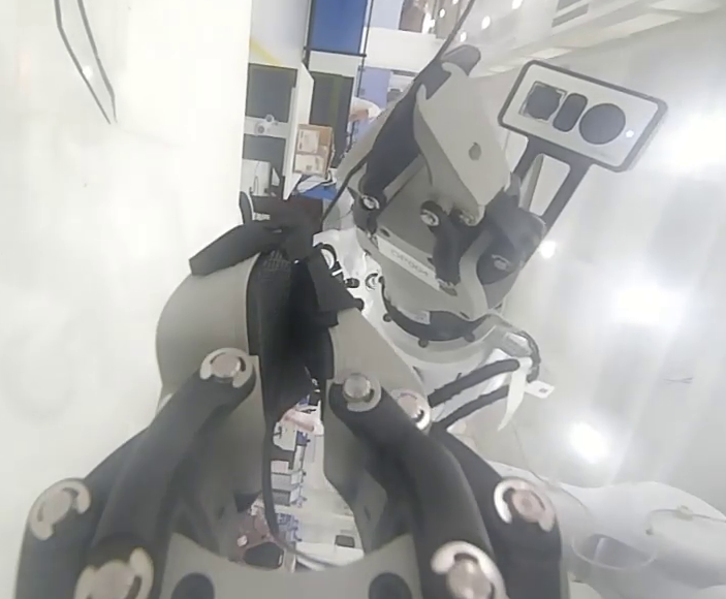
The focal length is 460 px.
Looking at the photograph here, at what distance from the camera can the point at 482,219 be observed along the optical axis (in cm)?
17.0

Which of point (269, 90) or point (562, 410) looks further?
point (562, 410)

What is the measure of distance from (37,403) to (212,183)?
348 millimetres

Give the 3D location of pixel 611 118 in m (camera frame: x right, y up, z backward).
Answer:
(0.112, 0.085, -0.226)

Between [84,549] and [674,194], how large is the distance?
18.539 ft

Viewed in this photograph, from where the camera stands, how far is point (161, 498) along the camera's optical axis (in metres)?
0.07

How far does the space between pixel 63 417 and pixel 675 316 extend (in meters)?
5.50

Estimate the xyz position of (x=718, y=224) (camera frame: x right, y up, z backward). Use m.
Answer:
(3.097, 0.700, -4.540)

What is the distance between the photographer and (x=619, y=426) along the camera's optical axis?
523.1 centimetres

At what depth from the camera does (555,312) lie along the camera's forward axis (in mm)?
5815

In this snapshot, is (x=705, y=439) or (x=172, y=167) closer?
(x=172, y=167)

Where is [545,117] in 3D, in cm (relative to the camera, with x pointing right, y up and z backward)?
(8.8, 9.2, -23.9)

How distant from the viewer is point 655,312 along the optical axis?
4944 mm

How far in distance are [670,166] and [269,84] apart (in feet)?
13.15

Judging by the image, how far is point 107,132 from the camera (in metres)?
0.25

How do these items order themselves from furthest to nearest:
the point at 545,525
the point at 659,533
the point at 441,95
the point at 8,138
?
1. the point at 659,533
2. the point at 8,138
3. the point at 441,95
4. the point at 545,525

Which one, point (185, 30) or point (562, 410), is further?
point (562, 410)

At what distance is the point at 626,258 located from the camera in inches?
202.33

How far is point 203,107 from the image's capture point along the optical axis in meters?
0.44

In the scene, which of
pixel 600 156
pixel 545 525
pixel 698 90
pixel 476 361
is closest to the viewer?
pixel 545 525

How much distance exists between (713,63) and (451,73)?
5787 mm

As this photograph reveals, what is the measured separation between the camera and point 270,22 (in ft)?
12.13

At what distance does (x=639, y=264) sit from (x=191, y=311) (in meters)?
5.65
